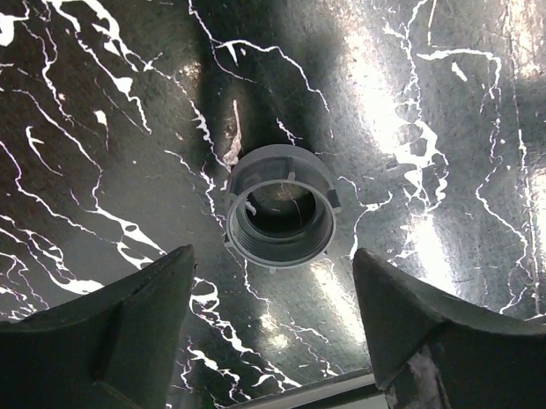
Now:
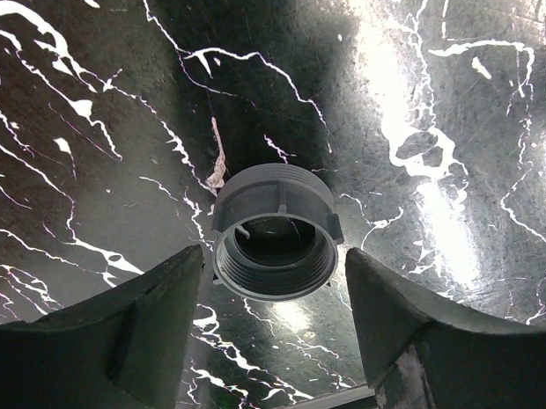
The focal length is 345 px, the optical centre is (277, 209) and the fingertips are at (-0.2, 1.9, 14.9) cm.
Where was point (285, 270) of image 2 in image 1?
[286, 242]
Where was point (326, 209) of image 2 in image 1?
[326, 185]
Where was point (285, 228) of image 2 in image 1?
[288, 206]
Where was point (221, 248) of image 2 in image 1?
[233, 213]
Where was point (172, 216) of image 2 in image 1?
[188, 190]
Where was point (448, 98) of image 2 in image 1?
[432, 95]
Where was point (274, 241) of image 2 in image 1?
[277, 218]
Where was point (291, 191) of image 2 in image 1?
[299, 165]
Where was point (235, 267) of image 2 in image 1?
[243, 235]
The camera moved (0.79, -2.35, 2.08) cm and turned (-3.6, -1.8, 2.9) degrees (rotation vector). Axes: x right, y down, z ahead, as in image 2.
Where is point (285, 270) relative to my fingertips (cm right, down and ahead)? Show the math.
Same point in image 1: (286, 242)
Lens distortion: small
Corrected for the turn = (286, 242) rotated by (3.6, 1.8, -2.9) degrees = (298, 219)
Disparity in y = 219 - 270 = -51 px
Pixels from centre = 219 - 209 = 10 px
Depth = (focal length × move down - pixels from centre × move ahead) / disparity = (345 × (-2.35) - 10 × 2.08) / (-51) = (-810.75 - 20.8) / (-51) = -831.55 / (-51) = 16.3 cm
Right of the camera = (x - centre x) × depth / focal length = (285 - 277) × 16.3 / 345 = 0.4 cm
Down from the camera = (y - centre y) × depth / focal length = (270 - 209) × 16.3 / 345 = 2.9 cm
Offset = (right, down, depth) - fingertips = (0.4, 2.9, 16.3) - (-0.2, 1.9, 14.9) = (0.6, 1.0, 1.4) cm
If I closed now, would that point be between the fingertips? maybe
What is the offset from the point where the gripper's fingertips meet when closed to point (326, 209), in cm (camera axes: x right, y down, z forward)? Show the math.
Same point in image 1: (326, 185)
Lens distortion: small
Corrected for the turn = (326, 185) rotated by (3.6, 1.8, -2.9) degrees = (336, 160)
Disparity in y = 160 - 209 = -49 px
Pixels from centre = 160 - 209 = -49 px
Depth = (focal length × move down - pixels from centre × move ahead) / disparity = (345 × (-2.35) - (-49) × 2.08) / (-49) = (-810.75 - (-101.92)) / (-49) = -708.83 / (-49) = 14.5 cm
Right of the camera = (x - centre x) × depth / focal length = (326 - 277) × 14.5 / 345 = 2.1 cm
Down from the camera = (y - centre y) × depth / focal length = (209 - 209) × 14.5 / 345 = 0.0 cm
Offset = (right, down, depth) - fingertips = (2.1, 0.0, 14.5) - (-0.2, 1.9, 14.9) = (2.3, -1.9, -0.4) cm
If I closed now, would that point be between the fingertips? maybe
